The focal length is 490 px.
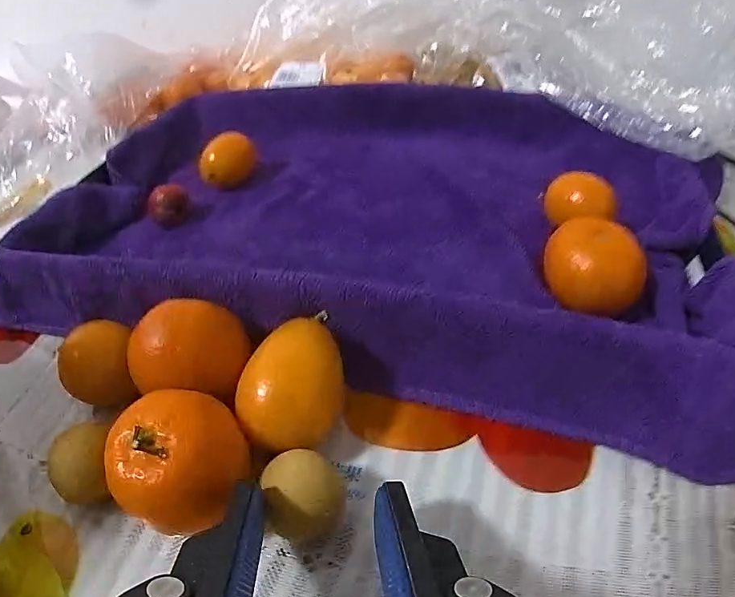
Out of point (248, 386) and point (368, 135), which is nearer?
point (248, 386)

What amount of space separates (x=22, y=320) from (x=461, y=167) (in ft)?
0.822

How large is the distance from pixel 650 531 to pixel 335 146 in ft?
0.894

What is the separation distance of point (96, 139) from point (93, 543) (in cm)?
35.7

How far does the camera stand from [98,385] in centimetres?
15.4

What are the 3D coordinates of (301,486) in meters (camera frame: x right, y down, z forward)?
(-0.016, 0.047, 0.116)

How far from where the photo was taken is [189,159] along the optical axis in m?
0.322

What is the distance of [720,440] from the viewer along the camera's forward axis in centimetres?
11.7

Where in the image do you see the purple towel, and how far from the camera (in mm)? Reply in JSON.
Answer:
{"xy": [390, 242], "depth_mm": 219}

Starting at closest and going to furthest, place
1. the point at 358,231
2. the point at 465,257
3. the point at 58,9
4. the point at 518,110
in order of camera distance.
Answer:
the point at 465,257 < the point at 358,231 < the point at 518,110 < the point at 58,9

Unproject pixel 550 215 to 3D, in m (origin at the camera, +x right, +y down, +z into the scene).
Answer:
(0.082, -0.038, 0.209)

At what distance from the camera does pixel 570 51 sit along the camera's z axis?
11.04 inches

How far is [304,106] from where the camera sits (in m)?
0.321

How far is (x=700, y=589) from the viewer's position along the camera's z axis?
0.097 meters

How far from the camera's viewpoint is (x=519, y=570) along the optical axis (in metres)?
0.112

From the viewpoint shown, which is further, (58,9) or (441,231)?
(58,9)

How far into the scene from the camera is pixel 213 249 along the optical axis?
0.231m

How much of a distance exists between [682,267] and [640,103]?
0.130 meters
